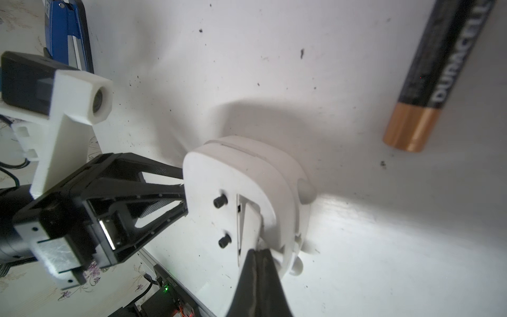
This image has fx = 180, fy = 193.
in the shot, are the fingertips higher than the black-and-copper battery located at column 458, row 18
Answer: no
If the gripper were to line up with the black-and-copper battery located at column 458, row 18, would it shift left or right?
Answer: right
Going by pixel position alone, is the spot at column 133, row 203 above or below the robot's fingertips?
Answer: above
